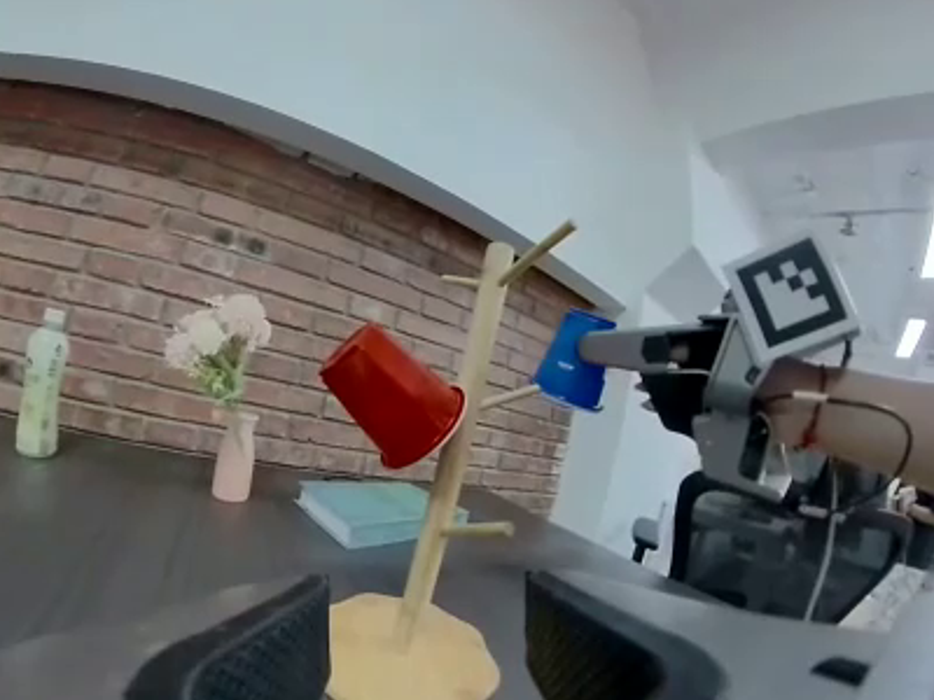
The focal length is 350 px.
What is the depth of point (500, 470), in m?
1.023
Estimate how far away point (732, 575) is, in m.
0.546
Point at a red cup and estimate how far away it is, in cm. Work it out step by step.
Pixel: (386, 390)
Edges: (346, 340), (439, 445)
Span in pixels = sqrt((439 - 346)**2 + (445 - 340)**2) = 140 px
Actual span ~ 8.2 cm
Distance from the camera = focal length * actual span / span in pixels = 350 * 8.2 / 140 = 20.5 cm
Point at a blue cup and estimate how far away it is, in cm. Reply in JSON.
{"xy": [573, 381], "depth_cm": 26.9}
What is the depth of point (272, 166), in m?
0.650
